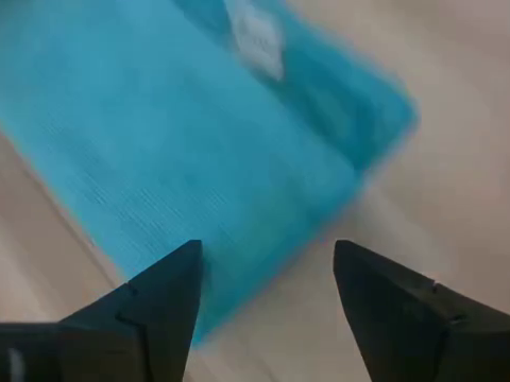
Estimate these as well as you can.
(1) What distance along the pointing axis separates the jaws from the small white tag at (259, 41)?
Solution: Roughly 4.5 cm ahead of the tips.
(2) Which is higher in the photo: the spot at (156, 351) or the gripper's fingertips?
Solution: In the photo, the gripper's fingertips appear higher than the spot at (156, 351).
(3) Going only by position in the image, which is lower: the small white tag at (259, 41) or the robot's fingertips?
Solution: In the image, the robot's fingertips appear lower than the small white tag at (259, 41).
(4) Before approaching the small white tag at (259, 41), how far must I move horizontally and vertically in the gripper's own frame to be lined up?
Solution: It's 0.2 cm to the left and 6.4 cm up in the gripper's frame.
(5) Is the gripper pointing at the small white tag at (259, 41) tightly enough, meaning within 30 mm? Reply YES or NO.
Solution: NO.
